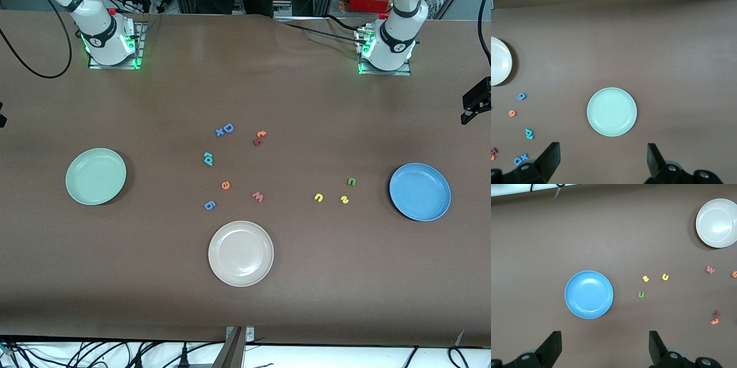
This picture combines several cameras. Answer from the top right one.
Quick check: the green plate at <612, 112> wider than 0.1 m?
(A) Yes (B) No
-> A
